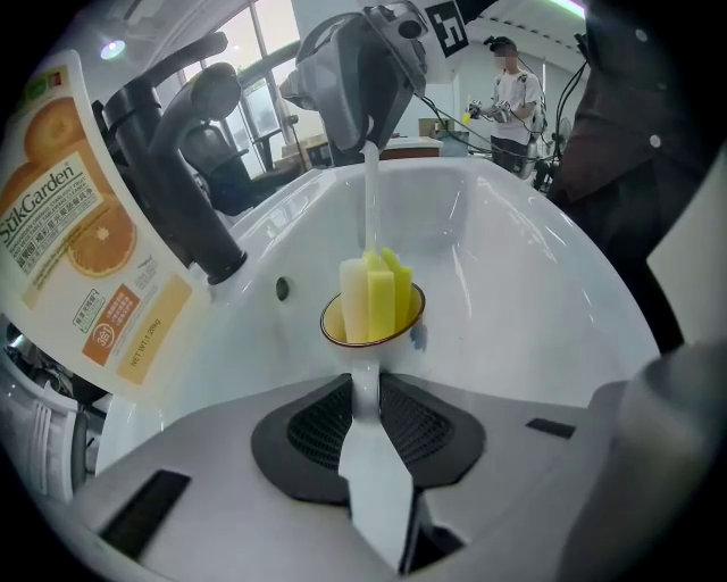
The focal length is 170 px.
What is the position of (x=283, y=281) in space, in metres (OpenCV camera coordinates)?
(-0.082, -0.010, 0.160)

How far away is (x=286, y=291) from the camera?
16.3 centimetres

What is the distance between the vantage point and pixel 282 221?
192 millimetres

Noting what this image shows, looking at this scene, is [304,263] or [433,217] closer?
[304,263]

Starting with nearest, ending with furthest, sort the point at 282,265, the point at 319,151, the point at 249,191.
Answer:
the point at 282,265 < the point at 249,191 < the point at 319,151

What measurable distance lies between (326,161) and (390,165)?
3.169 meters

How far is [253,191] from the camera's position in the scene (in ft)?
2.755

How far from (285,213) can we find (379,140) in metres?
0.154

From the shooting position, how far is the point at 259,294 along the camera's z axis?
0.133 meters

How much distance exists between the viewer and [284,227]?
0.180 m

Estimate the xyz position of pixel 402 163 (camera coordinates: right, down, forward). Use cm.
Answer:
(7.5, -26.7, 30.3)

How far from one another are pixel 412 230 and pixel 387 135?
8.59 inches

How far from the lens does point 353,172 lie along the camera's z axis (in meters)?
0.303

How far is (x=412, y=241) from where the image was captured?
324 mm

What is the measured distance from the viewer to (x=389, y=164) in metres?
0.310

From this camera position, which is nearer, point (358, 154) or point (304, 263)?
point (358, 154)

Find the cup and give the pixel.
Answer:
(332, 323)

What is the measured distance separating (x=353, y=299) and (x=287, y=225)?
0.138m
